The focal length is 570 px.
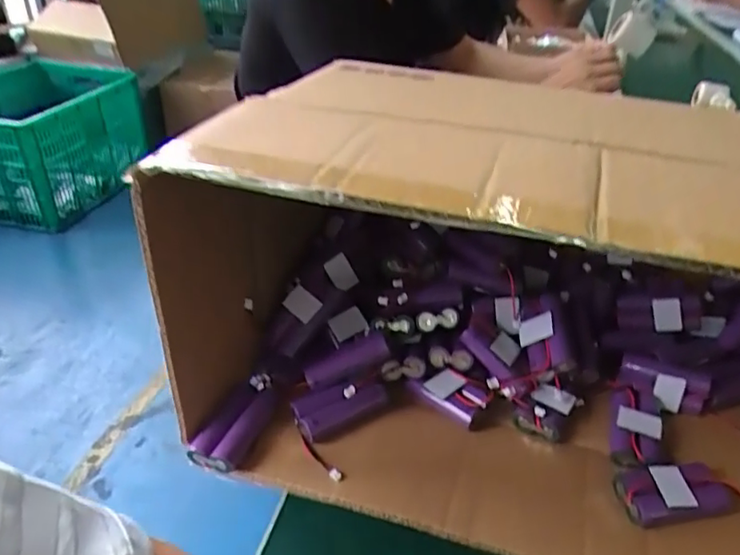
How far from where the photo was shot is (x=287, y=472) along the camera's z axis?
0.393 meters

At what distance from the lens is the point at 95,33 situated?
224.3 centimetres

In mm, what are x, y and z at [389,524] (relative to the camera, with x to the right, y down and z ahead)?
(13, 159, 368)

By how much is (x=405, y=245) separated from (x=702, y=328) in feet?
0.866

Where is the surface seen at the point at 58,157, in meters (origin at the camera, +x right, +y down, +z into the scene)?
(-1.058, -0.410, 2.039)

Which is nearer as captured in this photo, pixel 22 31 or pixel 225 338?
pixel 225 338

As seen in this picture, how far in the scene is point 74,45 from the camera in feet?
7.517

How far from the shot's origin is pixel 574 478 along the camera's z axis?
387mm

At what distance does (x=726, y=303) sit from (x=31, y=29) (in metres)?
2.766

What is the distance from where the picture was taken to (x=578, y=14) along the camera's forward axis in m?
1.639

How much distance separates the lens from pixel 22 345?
1.598m

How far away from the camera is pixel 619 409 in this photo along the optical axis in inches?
16.36

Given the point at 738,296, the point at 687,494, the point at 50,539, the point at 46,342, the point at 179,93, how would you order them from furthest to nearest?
the point at 179,93 > the point at 46,342 > the point at 738,296 > the point at 687,494 > the point at 50,539

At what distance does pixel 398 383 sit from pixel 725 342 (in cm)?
27.2

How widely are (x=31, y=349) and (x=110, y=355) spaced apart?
0.800 feet

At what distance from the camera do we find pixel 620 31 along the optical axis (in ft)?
3.041

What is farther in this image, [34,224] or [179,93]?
[179,93]

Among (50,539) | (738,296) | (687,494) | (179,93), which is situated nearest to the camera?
(50,539)

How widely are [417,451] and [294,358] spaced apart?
119 millimetres

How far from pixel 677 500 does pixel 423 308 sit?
0.222m

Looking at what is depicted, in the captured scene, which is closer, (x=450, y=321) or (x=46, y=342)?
(x=450, y=321)

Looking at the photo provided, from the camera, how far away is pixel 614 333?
1.550 feet

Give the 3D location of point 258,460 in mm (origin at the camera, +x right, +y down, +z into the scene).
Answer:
(-76, 125, 398)
